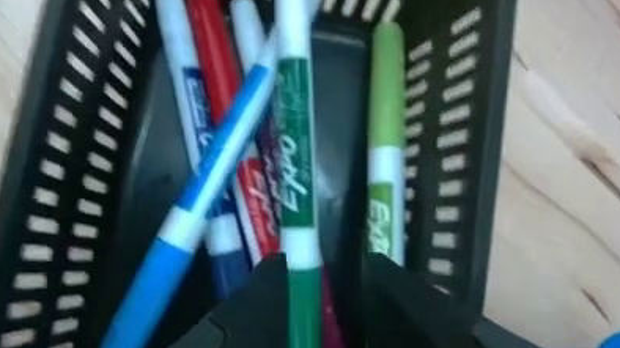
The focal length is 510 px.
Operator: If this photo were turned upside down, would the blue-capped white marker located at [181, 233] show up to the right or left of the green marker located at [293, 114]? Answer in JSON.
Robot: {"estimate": "right"}
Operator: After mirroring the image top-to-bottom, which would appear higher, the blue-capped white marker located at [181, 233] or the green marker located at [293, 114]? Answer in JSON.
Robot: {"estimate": "the blue-capped white marker"}
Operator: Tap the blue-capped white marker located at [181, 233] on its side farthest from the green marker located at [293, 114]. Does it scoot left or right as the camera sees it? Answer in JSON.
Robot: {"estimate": "right"}
